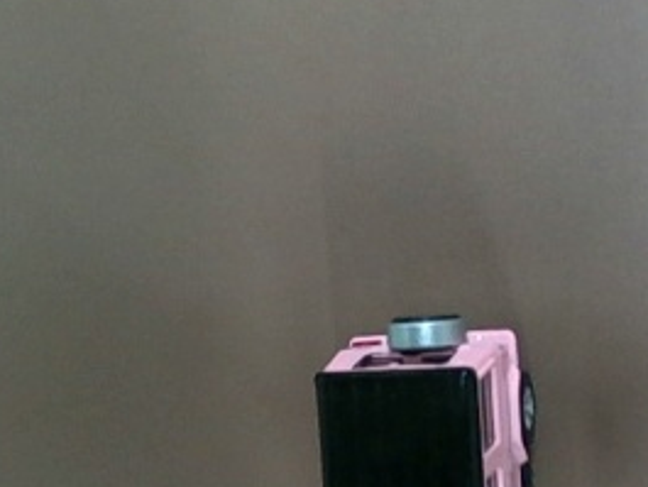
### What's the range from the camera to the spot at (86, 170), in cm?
I'd say 32.5 centimetres.

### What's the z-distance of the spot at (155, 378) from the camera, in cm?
It's 31.7 centimetres away.

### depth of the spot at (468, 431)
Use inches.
Looks like 8.9 inches.

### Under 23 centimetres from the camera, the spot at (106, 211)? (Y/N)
N.

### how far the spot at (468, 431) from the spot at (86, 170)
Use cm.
Roughly 16.2 centimetres.

